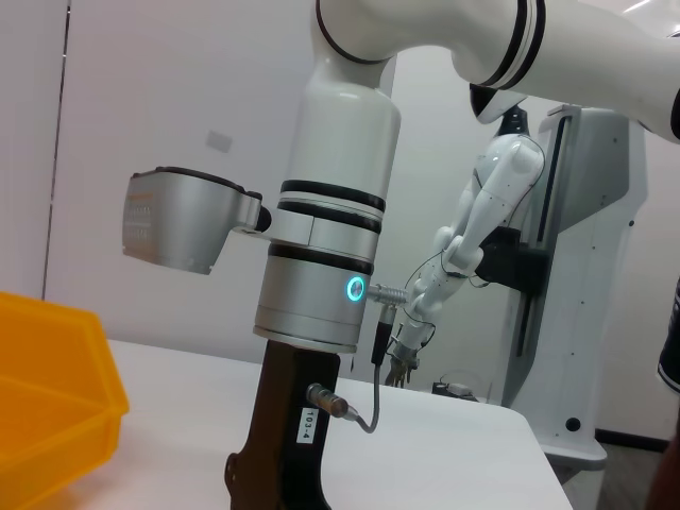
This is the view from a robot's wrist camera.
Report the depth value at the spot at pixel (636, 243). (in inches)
104.9 in
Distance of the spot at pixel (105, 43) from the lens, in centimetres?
78.8 cm
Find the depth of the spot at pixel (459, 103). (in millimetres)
2544 mm
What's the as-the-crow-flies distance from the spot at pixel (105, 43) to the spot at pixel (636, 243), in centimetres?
241.9 cm
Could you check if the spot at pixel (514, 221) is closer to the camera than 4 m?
yes
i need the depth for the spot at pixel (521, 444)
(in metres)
0.651 m
